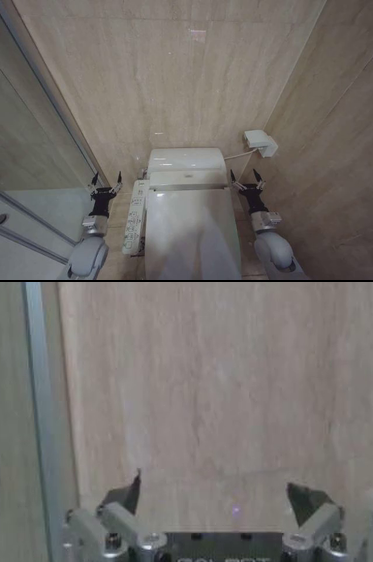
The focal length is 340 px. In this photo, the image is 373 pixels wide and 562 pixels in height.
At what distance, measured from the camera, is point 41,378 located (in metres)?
0.42

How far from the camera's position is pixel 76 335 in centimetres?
43.6

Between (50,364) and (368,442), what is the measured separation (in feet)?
1.36

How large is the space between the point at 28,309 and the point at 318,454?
0.39 metres

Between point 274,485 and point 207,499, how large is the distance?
0.08m

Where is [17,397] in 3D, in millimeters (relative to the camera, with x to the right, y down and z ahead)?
(-252, -28, 506)

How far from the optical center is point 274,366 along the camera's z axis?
1.339 feet

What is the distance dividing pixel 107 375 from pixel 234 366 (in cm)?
16.1

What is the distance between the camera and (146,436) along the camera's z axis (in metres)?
0.42

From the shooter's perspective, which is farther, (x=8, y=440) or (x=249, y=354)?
(x=8, y=440)

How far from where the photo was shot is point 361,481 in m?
0.43

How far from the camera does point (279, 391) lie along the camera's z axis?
0.41 metres

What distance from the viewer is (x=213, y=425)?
407 millimetres

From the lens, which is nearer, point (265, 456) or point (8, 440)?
point (265, 456)

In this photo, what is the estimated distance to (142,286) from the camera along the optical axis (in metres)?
0.42

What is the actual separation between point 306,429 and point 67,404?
306 mm

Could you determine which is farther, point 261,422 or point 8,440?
point 8,440

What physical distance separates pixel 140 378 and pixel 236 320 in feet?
0.43

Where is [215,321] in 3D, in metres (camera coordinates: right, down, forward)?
(0.036, -0.094, 0.410)

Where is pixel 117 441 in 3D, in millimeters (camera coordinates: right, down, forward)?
(-86, 18, 424)

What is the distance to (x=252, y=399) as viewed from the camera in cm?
40.5
